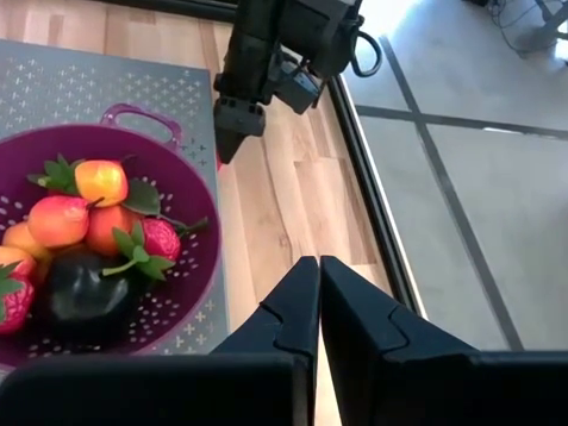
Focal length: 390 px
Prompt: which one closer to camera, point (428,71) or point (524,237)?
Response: point (524,237)

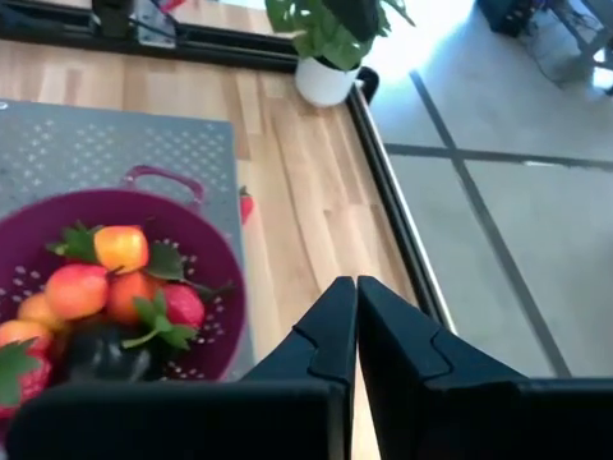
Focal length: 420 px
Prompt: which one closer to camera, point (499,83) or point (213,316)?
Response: point (213,316)

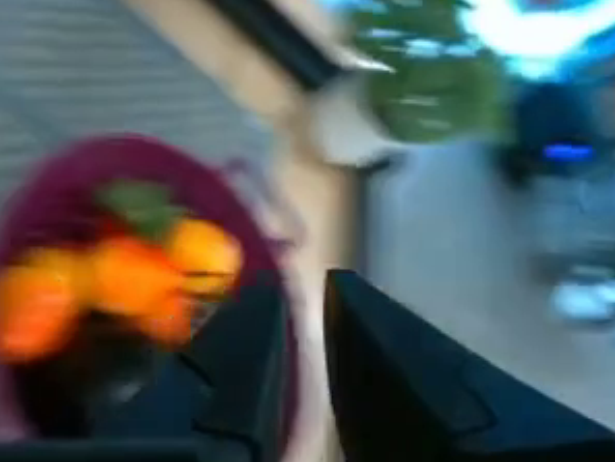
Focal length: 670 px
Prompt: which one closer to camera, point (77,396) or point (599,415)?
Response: point (77,396)

